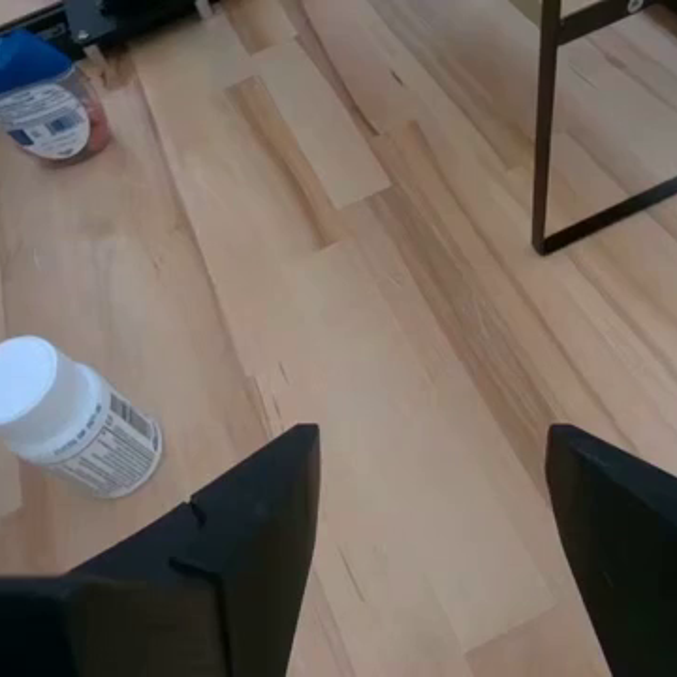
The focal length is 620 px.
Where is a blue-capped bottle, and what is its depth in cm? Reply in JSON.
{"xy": [34, 87], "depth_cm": 42.4}
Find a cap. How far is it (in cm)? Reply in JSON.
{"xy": [25, 388], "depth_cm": 25.7}
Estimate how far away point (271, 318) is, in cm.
37.2
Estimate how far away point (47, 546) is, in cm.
32.1
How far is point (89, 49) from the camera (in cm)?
53.6
